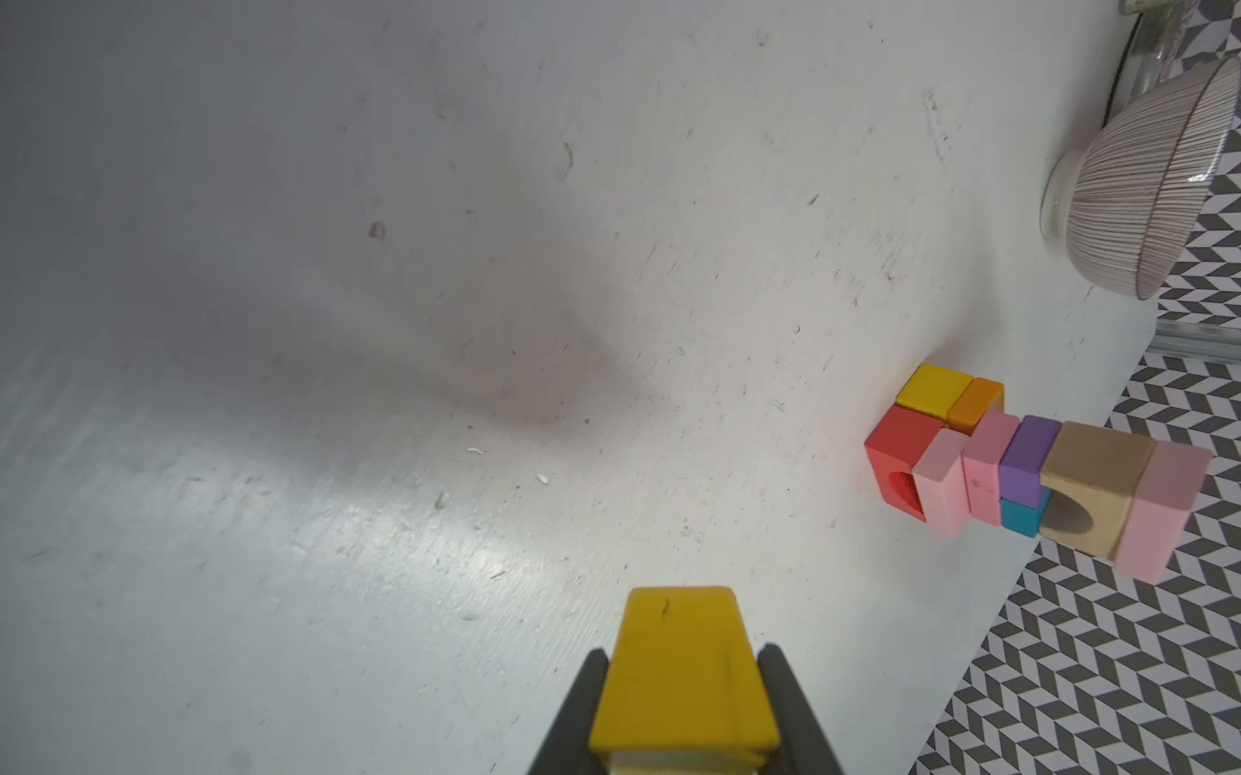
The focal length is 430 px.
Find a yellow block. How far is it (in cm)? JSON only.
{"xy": [682, 714], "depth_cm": 6.6}
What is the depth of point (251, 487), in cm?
9.9
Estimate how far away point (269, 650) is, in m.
0.110
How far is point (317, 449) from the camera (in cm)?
10.4
